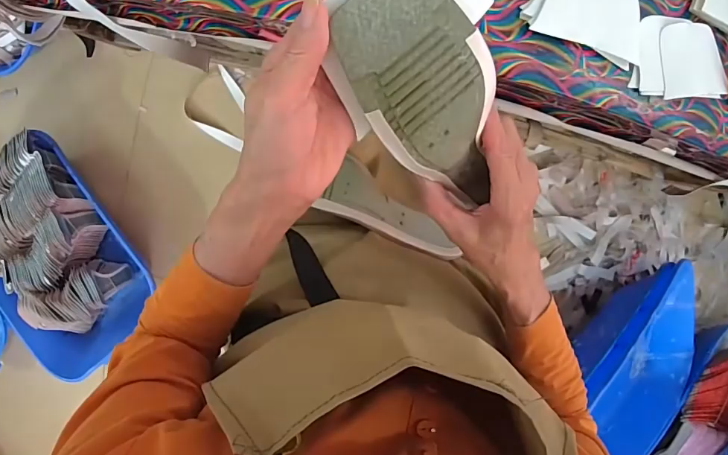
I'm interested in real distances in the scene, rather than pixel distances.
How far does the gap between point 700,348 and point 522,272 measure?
1.25m

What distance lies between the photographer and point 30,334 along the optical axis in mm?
1063

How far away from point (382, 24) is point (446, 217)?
0.487 feet

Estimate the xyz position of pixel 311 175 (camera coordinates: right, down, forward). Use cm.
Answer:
(-3.1, -3.1, 27.3)

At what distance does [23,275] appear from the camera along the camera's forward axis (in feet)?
3.00

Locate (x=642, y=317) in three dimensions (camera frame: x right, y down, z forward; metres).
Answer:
(0.625, 0.221, 0.875)

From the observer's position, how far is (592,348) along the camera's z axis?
90.9 cm

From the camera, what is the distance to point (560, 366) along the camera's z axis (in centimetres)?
39.1

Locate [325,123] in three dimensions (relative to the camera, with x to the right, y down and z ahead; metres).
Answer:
(-0.023, -0.063, 0.273)

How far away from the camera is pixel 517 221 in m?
0.31

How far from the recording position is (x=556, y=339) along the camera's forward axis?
1.272 ft

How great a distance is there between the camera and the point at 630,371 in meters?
1.21

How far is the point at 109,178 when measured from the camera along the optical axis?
112.3 cm

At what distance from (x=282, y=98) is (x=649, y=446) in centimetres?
145.8

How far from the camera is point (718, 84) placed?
0.37 metres

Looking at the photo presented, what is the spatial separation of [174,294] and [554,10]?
404mm
